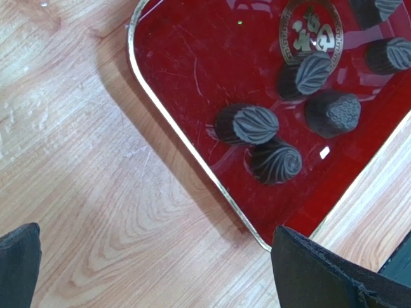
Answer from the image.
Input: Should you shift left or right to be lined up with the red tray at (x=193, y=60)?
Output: right
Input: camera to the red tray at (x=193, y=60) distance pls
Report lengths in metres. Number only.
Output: 0.221
